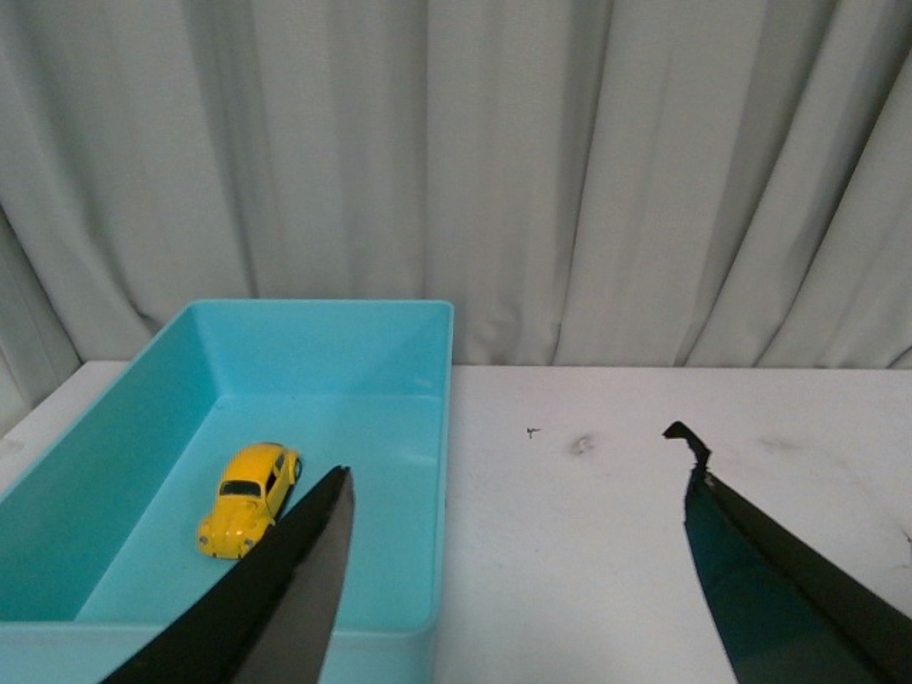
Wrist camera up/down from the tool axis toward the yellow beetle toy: Down.
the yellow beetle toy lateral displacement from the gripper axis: 14.9 centimeters to the left.
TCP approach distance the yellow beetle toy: 20.6 centimeters.
